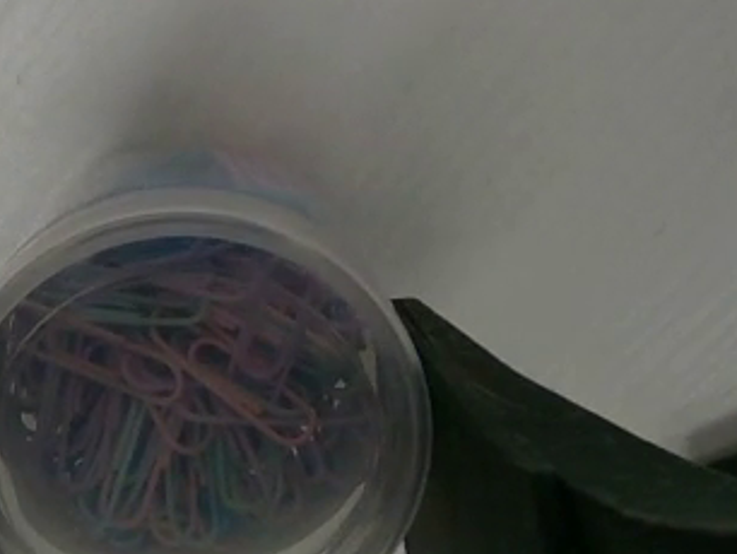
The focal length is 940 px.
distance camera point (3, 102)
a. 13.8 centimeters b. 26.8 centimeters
a. 13.8 centimeters
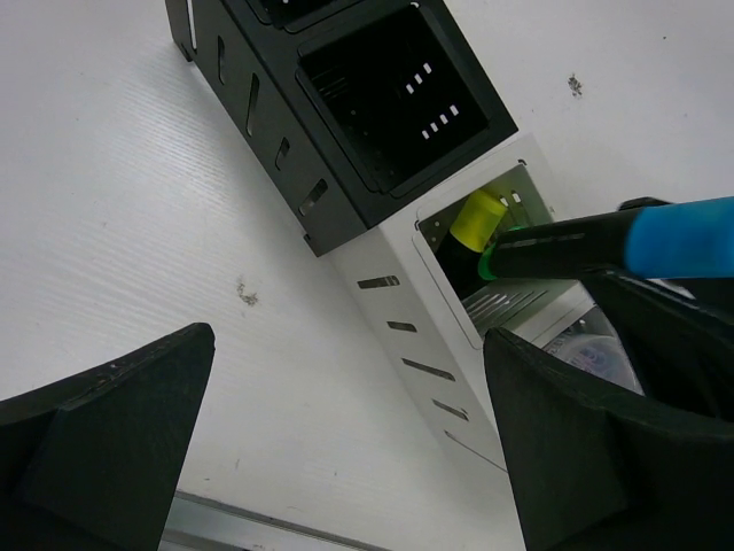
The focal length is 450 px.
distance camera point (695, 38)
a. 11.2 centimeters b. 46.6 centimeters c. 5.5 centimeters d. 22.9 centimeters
b. 46.6 centimeters
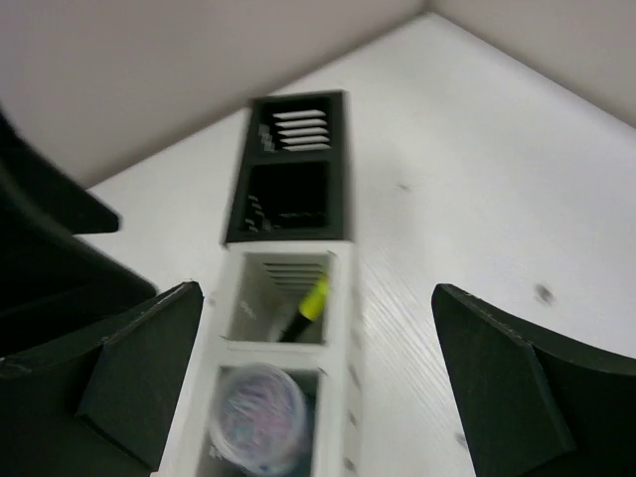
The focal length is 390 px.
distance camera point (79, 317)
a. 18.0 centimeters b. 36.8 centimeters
a. 18.0 centimeters
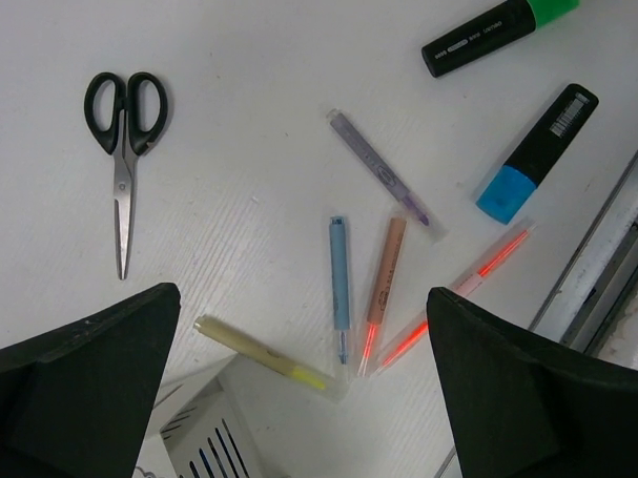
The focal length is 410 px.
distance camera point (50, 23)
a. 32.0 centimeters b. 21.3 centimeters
a. 32.0 centimeters
